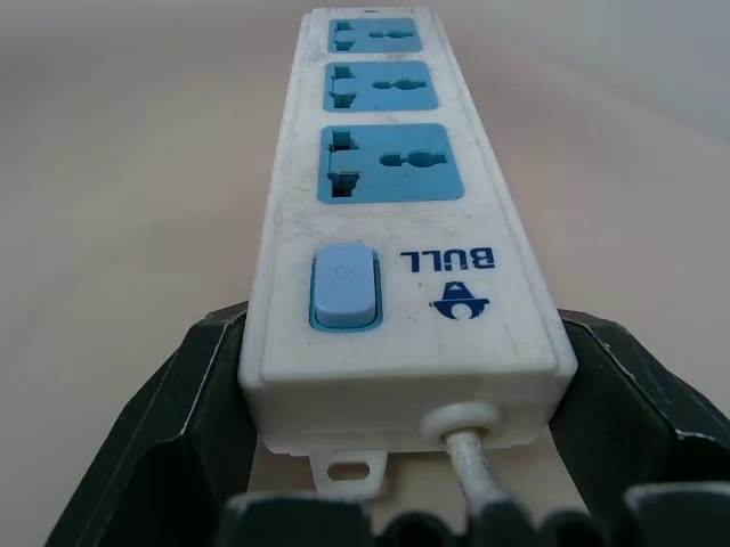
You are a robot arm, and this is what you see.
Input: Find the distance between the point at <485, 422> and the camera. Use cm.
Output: It's 7.6 cm away.
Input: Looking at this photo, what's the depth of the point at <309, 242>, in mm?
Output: The camera is 89 mm from the point at <309, 242>.
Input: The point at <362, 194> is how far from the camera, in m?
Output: 0.099 m.
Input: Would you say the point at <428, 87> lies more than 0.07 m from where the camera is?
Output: Yes
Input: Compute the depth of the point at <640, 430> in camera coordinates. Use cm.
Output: It's about 6.1 cm away.
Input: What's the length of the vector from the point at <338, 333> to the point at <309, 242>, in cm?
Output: 2.3 cm or so.
